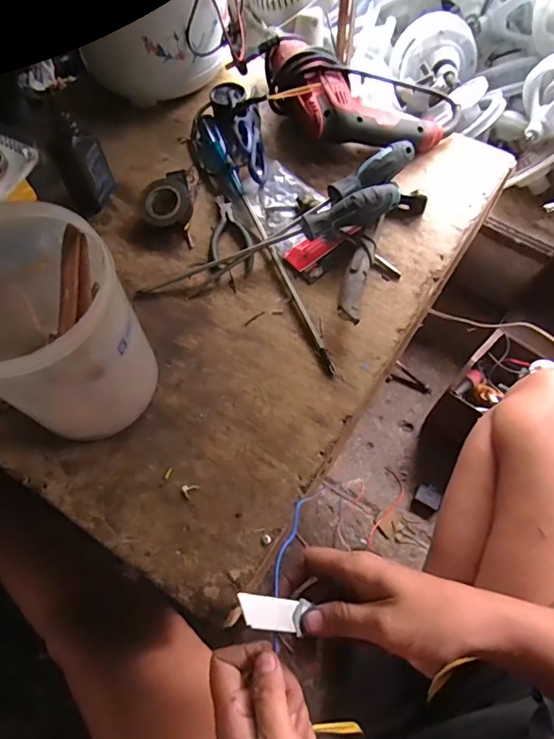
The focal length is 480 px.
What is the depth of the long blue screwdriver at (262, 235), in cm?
55.8
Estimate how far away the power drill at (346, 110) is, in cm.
60.7
